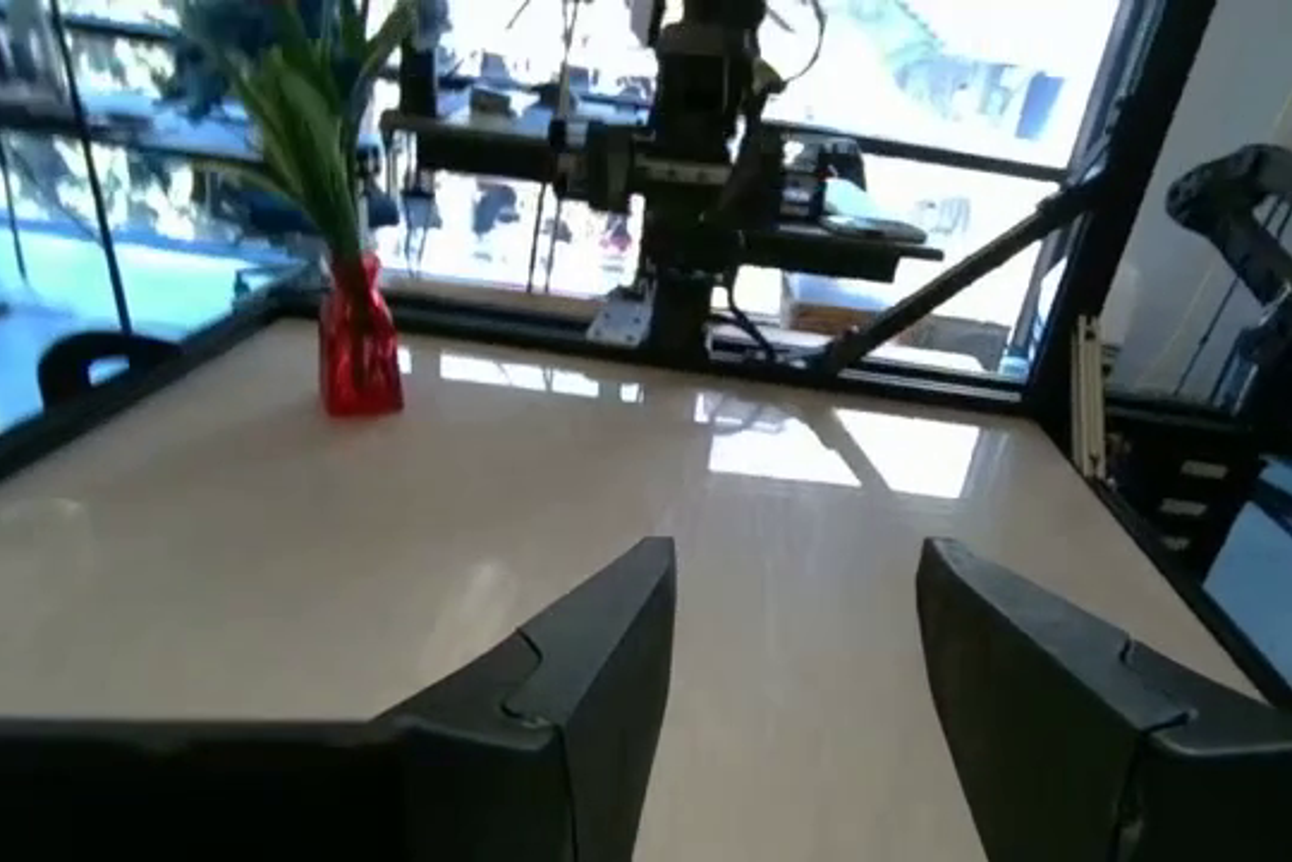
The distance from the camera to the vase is 56 centimeters.
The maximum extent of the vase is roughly 11 centimeters.
